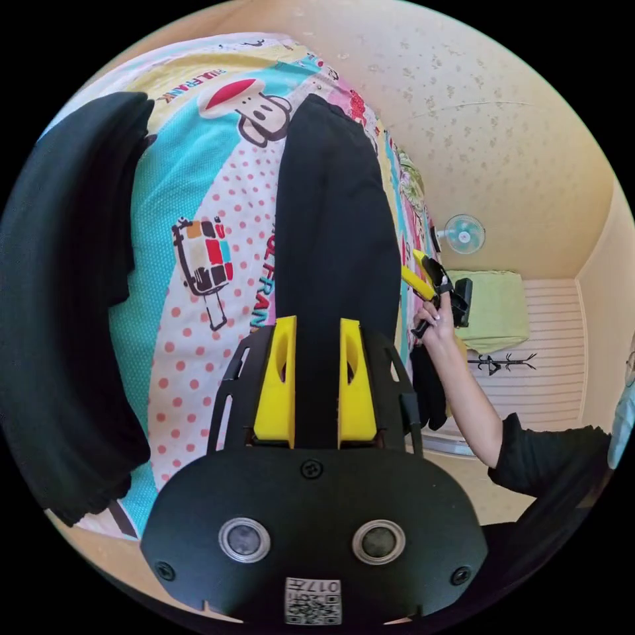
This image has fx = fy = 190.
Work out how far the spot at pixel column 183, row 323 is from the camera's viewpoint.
About 4.9 in from the camera.
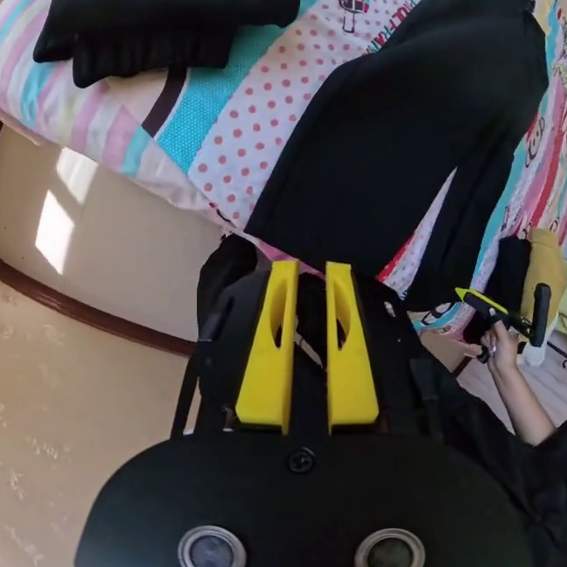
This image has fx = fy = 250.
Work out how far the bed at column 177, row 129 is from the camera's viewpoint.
About 7.5 in from the camera.
